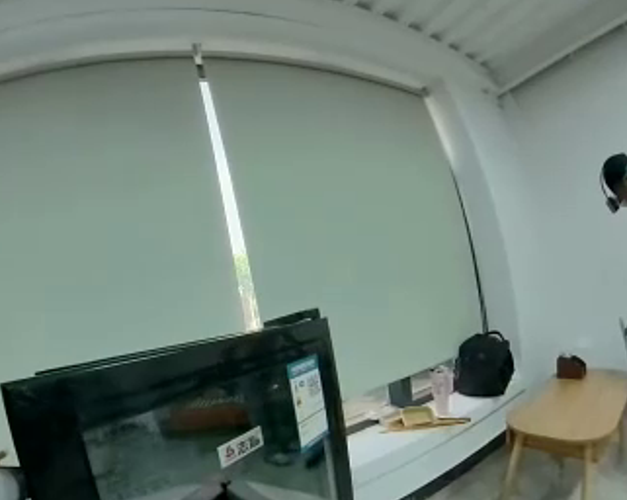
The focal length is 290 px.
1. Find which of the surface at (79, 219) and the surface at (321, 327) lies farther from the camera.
the surface at (79, 219)
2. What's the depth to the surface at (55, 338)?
It's roughly 87.6 cm from the lens.
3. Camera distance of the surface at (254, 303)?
That's 137.5 cm.
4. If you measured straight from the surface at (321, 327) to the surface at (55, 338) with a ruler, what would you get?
Estimated: 115.2 cm.
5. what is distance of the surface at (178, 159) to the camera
140.6 cm, roughly.
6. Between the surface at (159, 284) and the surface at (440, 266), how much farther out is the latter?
102.7 cm.
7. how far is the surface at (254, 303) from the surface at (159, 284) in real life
Somewhere around 45.8 cm.
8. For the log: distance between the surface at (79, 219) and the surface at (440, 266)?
roughly 223.8 cm
